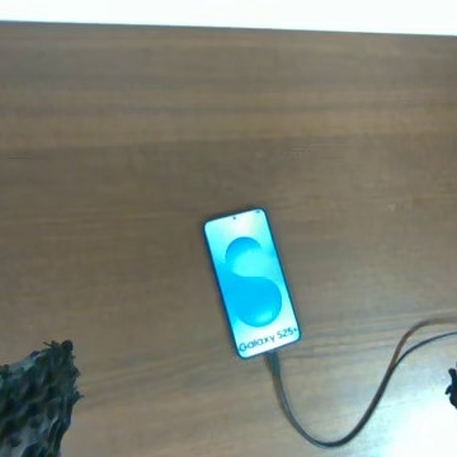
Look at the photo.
So is the phone near x=251, y=282 left of the fingers, or right of them?
Answer:
Left.
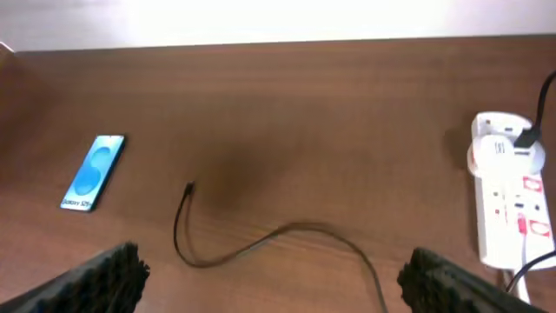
So is the black plug near x=526, y=137 left of the fingers, or right of them?
Answer:
Right.
